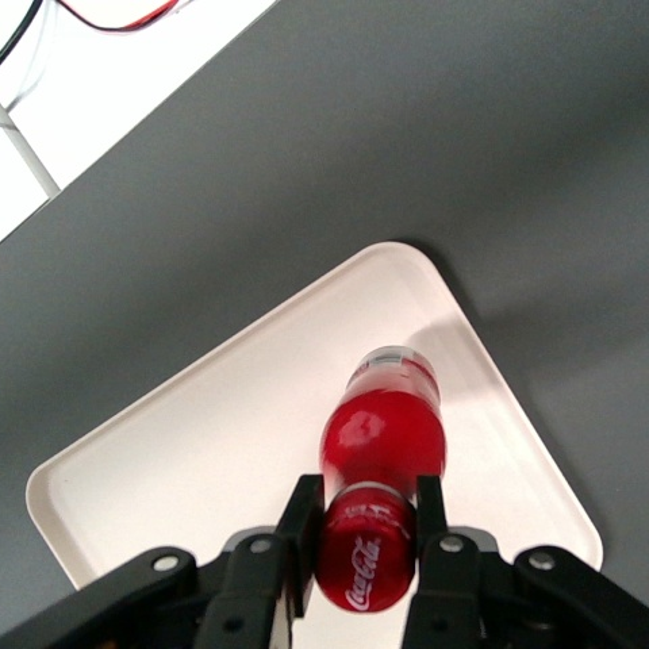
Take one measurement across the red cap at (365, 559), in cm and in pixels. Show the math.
Actual span ≈ 3.0 cm
Edge pixels: (365, 483), (365, 611)
Span in the image = 611 - 483 = 128 px
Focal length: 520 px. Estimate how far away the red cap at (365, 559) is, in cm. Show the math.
Distance = focal length * actual span / span in the image = 520 * 3.0 / 128 = 12.2 cm
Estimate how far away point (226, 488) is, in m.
0.372
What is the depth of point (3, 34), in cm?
36.8
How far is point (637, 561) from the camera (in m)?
0.335
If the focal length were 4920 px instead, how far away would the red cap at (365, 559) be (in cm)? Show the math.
Distance = focal length * actual span / span in the image = 4920 * 3.0 / 128 = 115.3 cm
